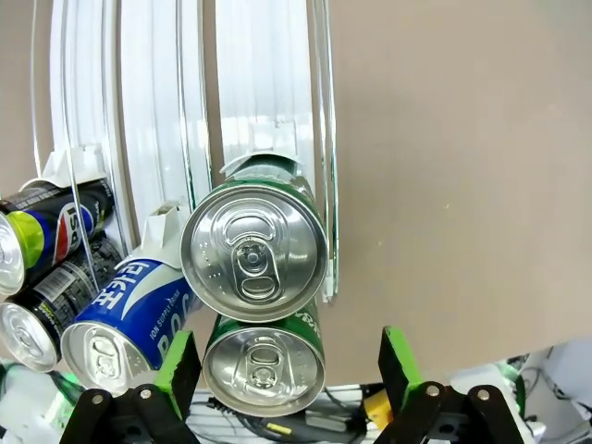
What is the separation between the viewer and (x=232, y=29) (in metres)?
0.21

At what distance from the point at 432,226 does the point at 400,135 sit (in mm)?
79

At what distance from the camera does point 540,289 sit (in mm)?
289

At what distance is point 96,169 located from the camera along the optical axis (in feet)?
0.74

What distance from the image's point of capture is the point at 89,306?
13.6 cm

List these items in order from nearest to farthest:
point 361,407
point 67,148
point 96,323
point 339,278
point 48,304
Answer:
point 96,323
point 48,304
point 67,148
point 339,278
point 361,407

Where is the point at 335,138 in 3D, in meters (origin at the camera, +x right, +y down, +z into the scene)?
(0.028, -0.066, 0.235)

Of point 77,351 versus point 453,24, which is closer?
point 77,351

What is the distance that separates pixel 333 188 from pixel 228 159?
80 mm

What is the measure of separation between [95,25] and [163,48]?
0.07 meters

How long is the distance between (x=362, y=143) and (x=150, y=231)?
162mm

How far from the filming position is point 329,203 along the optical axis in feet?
0.83

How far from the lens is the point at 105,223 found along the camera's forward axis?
233 mm

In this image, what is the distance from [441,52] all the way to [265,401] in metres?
0.26

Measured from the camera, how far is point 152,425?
7.8 cm

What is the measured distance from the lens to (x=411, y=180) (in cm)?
25.0

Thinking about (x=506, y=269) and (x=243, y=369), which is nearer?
(x=243, y=369)

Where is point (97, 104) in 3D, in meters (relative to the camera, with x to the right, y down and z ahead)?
(-0.155, -0.098, 0.218)

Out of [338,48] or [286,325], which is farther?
[338,48]

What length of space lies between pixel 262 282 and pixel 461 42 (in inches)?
9.47

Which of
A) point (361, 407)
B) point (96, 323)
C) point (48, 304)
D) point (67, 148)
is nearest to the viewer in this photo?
point (96, 323)

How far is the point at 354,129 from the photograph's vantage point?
23.7 centimetres

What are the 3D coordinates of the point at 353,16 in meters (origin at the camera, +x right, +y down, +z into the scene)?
(0.042, -0.157, 0.210)
